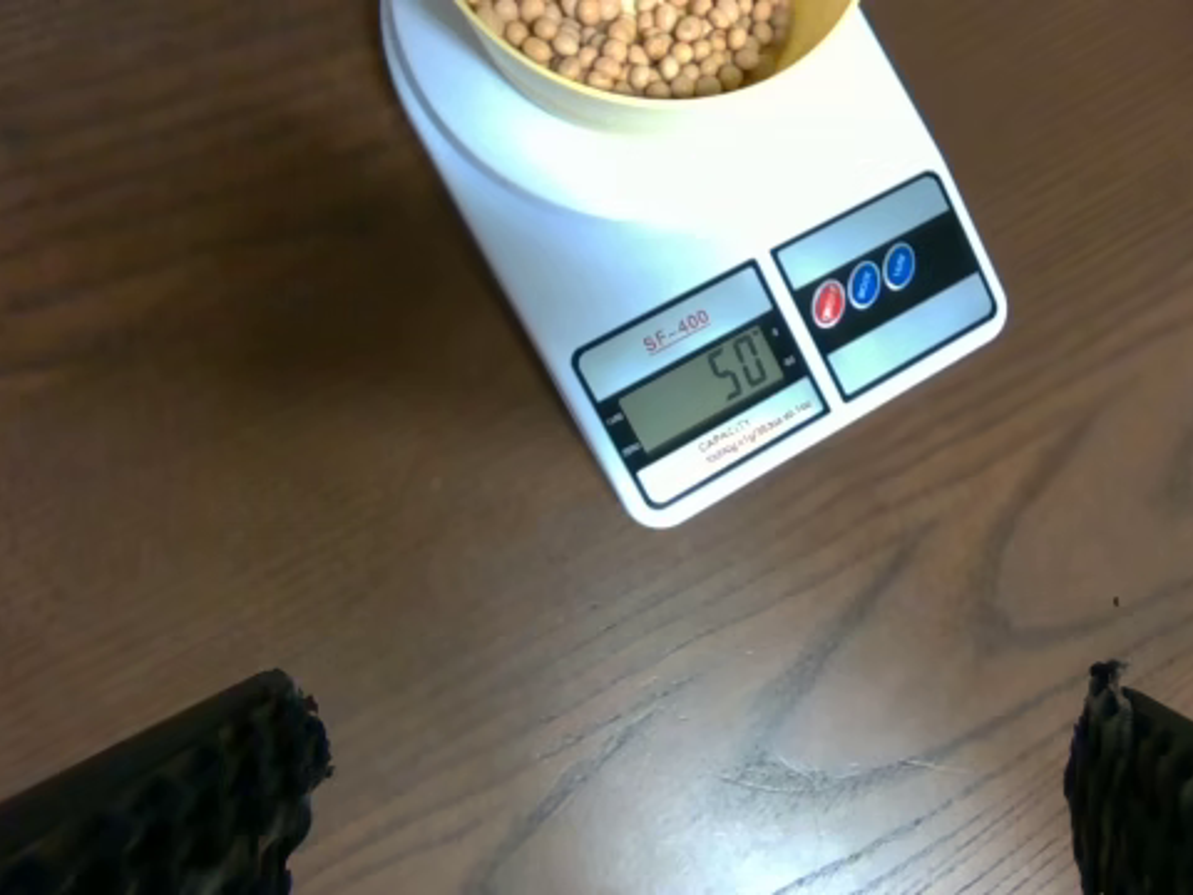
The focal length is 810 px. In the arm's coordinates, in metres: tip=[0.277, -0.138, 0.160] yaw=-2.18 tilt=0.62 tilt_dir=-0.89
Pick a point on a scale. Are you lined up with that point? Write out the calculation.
Scale: pixel (741, 269)
Where the gripper would land if it went straight down: (595, 624)
Gap right in the picture ≈ 0.039 m
Gap up in the picture ≈ 0.112 m
Picture right, in the arm's axes = (cos(yaw), sin(yaw)) = (cos(-2.18), sin(-2.18)) = (-0.572, -0.820)
Picture up, in the arm's axes = (-sin(yaw), cos(yaw)) = (0.820, -0.572)
Move = gap right × picture right + gap up × picture up = 0.039 × (-0.572, -0.820) + 0.112 × (0.820, -0.572) = (0.070, -0.096) m
Target = tip + move = (0.277, -0.138) + (0.070, -0.096) = (0.347, -0.234) m
Distance to move = √(0.070² + (-0.096)²) = 0.119 m
Lined up (within 0.02 m)? 0.119 ≥ 0.02, so no
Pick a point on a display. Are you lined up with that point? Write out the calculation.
Display: pixel (731, 371)
Where the gripper would land if it went straight down: (595, 624)
Gap right in the picture ≈ 0.039 m
Gap up in the picture ≈ 0.079 m
Picture right, in the arm's axes = (cos(yaw), sin(yaw)) = (cos(-2.18), sin(-2.18)) = (-0.572, -0.820)
Picture up, in the arm's axes = (-sin(yaw), cos(yaw)) = (0.820, -0.572)
Move = gap right × picture right + gap up × picture up = 0.039 × (-0.572, -0.820) + 0.079 × (0.820, -0.572) = (0.042, -0.077) m
Target = tip + move = (0.277, -0.138) + (0.042, -0.077) = (0.319, -0.215) m
Distance to move = √(0.042² + (-0.077)²) = 0.088 m
Lined up (within 0.02 m)? 0.088 ≥ 0.02, so no
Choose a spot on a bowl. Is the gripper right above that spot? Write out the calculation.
Bowl: pixel (592, 108)
Where the gripper would land if it went straight down: (595, 624)
Gap right in the picture ≈ -0.011 m
Gap up in the picture ≈ 0.131 m
Picture right, in the arm's axes = (cos(yaw), sin(yaw)) = (cos(-2.18), sin(-2.18)) = (-0.572, -0.820)
Picture up, in the arm's axes = (-sin(yaw), cos(yaw)) = (0.820, -0.572)
Move = gap right × picture right + gap up × picture up = -0.011 × (-0.572, -0.820) + 0.131 × (0.820, -0.572) = (0.114, -0.066) m
Target = tip + move = (0.277, -0.138) + (0.114, -0.066) = (0.391, -0.204) m
Distance to move = √(0.114² + (-0.066)²) = 0.132 m
Lined up (within 0.02 m)? 0.132 ≥ 0.02, so no
